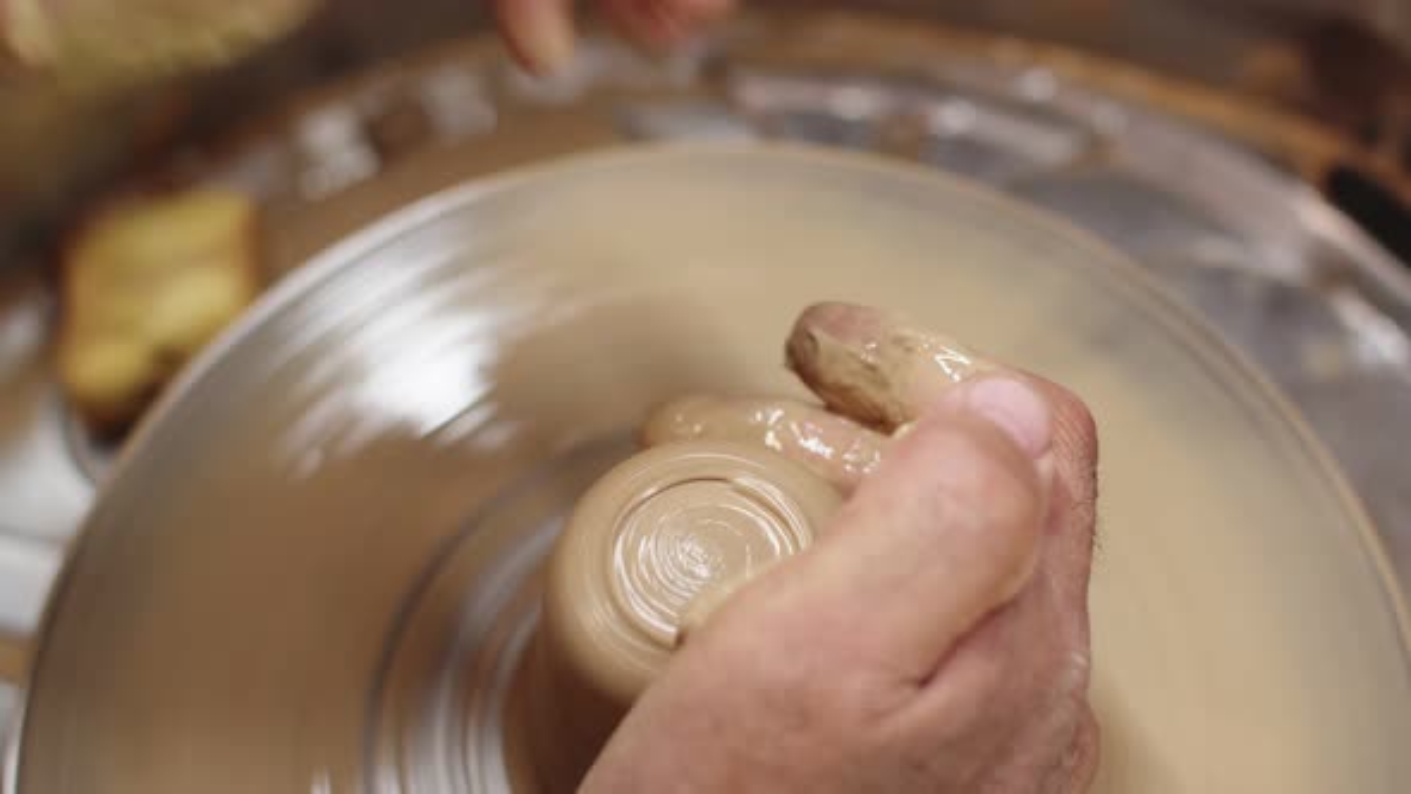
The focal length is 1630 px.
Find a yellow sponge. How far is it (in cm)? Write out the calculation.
Pixel: (151, 295)
Edge pixels: (72, 400), (230, 192)
Apparent size = √((230 − 72)² + (400 − 192)²) = 261 px
Physical size ≈ 6.3 cm
Distance = focal length × physical size ÷ apparent size = 1630 × 6.3 ÷ 261 = 39.3 cm
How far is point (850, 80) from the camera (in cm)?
45.6
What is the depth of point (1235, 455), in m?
0.31
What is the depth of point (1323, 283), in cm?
38.4
